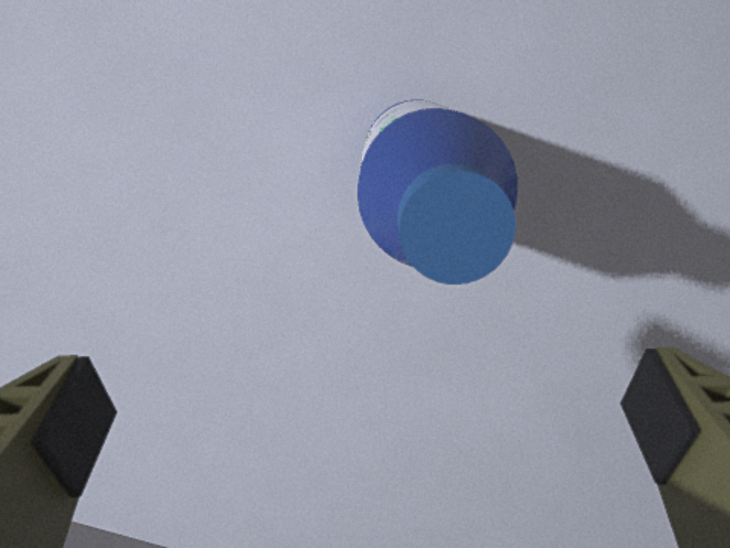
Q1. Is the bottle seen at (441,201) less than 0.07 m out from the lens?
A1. no

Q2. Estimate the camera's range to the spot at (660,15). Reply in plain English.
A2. Seen from the camera, the spot at (660,15) lies at a depth of 0.254 m.

